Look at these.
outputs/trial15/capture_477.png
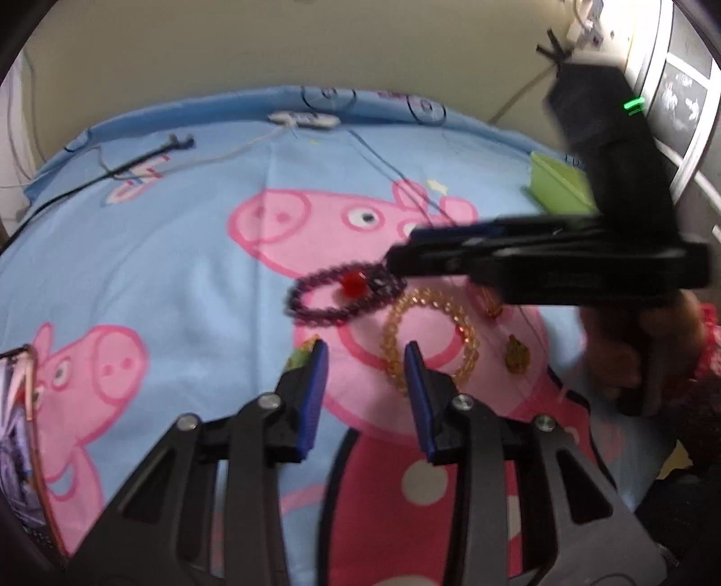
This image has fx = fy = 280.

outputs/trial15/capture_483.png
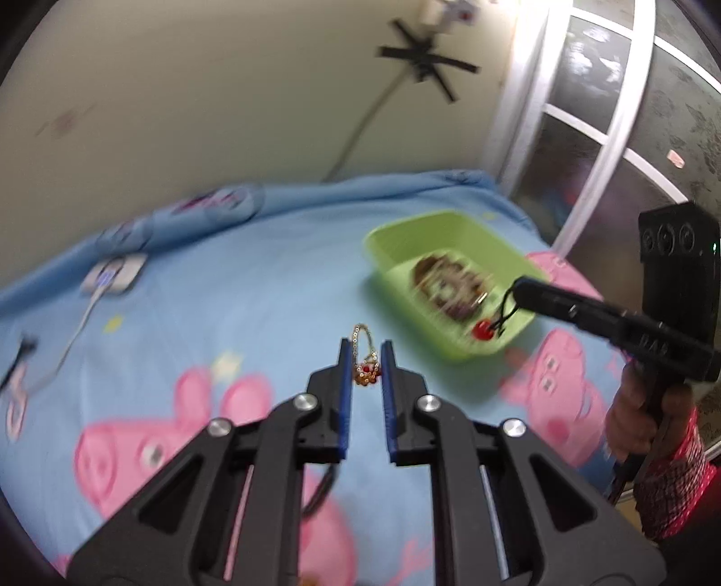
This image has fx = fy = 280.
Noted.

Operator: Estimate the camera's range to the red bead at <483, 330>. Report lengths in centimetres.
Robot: 24.5
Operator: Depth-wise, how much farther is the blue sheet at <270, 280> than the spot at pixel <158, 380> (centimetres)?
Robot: 10.2
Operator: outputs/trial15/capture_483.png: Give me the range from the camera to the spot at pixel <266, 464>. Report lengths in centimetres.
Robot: 5.2
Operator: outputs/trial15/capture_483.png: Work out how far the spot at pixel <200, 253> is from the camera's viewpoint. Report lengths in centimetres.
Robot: 29.2
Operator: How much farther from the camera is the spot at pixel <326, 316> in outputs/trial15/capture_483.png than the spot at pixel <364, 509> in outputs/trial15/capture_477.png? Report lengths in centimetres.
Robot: 17.1
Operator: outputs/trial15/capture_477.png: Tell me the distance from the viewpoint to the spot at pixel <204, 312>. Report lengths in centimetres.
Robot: 13.7
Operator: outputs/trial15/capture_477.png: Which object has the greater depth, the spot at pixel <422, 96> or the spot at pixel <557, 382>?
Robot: spot at pixel <422, 96>
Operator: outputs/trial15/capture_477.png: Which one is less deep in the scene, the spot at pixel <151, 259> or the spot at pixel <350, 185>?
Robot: spot at pixel <151, 259>
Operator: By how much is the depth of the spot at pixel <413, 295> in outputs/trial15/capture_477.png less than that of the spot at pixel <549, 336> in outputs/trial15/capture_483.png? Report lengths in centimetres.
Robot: 11.0
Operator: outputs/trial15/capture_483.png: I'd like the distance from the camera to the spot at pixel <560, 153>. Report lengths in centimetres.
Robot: 44.2
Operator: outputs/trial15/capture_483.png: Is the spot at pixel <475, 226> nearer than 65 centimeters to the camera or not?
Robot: Yes
